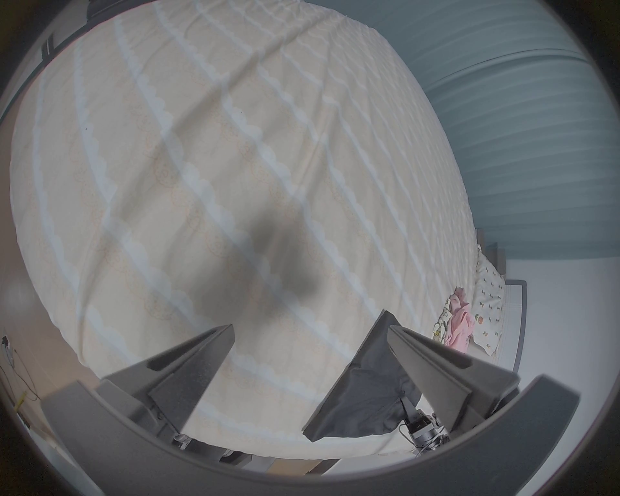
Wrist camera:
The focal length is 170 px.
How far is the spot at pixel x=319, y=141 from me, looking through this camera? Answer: 192 mm.
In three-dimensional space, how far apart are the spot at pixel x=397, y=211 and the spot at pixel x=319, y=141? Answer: 187 mm.
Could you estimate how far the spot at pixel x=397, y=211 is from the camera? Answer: 282 mm.
